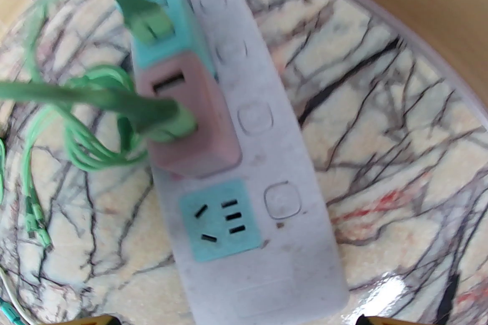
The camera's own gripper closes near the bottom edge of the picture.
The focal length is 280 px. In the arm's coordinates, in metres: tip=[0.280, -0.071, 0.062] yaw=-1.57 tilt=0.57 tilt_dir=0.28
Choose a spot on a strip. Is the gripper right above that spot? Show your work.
Strip: at (292, 253)
Going straight down, the gripper lands at: (259, 287)
Error right in the picture ≈ 0.014 m
Error up in the picture ≈ 0.017 m
Picture right, in the arm's axes = (cos(yaw), sin(yaw)) = (cos(-1.57), sin(-1.57)) = (0.001, -1.000)
Picture up, in the arm's axes = (-sin(yaw), cos(yaw)) = (1.000, 0.001)
Move = error right × picture right + error up × picture up = 0.014 × (0.001, -1.000) + 0.017 × (1.000, 0.001) = (0.017, -0.014) m
New position = tip + move = (0.280, -0.071) + (0.017, -0.014) = (0.297, -0.085) m
Length of the move = √(0.017² + (-0.014)²) = 0.022 m
Lined up (within 0.02 m)? 0.022 ≥ 0.02, so no
